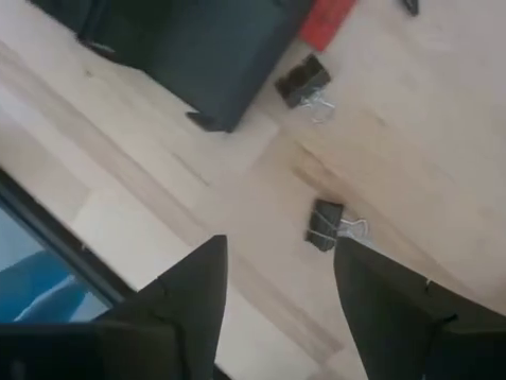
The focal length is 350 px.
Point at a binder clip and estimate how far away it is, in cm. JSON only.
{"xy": [327, 224], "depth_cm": 24.3}
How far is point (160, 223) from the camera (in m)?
0.28
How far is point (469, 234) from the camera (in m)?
0.23
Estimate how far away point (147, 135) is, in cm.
26.5
